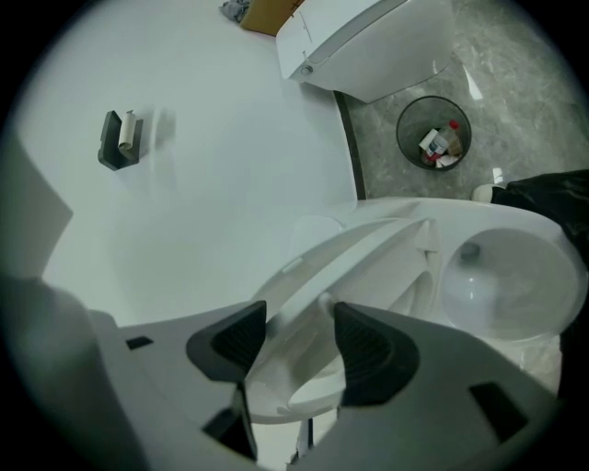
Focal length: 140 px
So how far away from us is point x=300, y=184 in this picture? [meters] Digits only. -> 0.558
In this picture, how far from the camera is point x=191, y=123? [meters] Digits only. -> 0.323
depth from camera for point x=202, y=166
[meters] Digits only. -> 0.367
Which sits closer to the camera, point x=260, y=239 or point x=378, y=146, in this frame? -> point x=260, y=239
